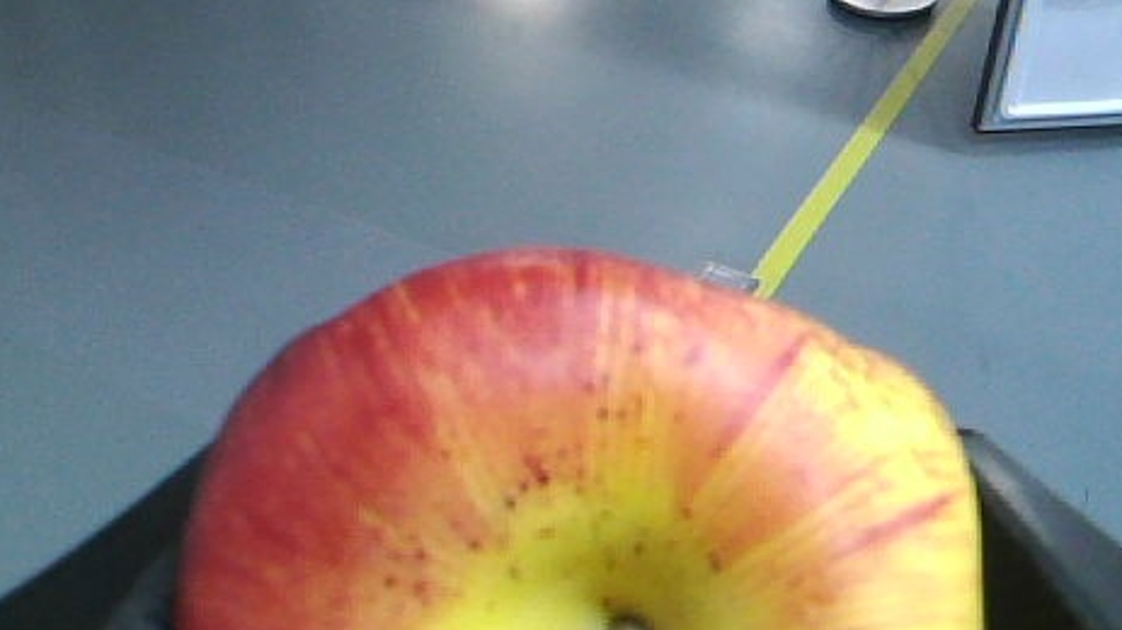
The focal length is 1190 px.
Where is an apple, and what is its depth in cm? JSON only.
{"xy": [575, 541], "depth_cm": 8.7}
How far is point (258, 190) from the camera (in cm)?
229.9
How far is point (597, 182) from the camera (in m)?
2.324
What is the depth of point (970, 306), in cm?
202.4
